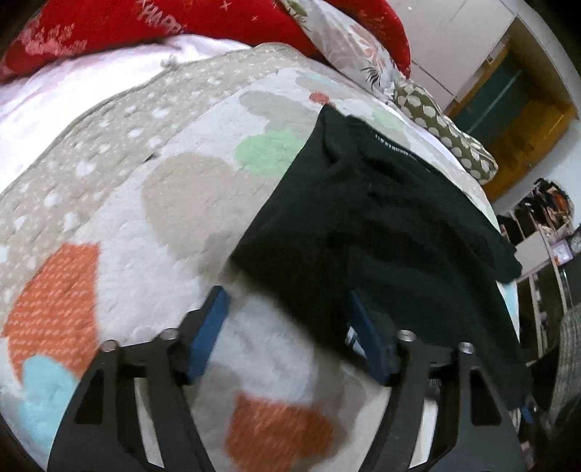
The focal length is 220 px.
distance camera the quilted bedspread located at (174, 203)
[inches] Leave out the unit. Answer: 5.2
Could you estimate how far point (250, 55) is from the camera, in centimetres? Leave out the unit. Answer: 30.5
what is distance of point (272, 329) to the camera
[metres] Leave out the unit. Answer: 0.114
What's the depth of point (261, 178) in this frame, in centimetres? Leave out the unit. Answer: 17.0
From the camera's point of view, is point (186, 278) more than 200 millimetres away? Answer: no
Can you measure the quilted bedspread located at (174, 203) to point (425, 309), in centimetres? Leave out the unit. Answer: 20.0
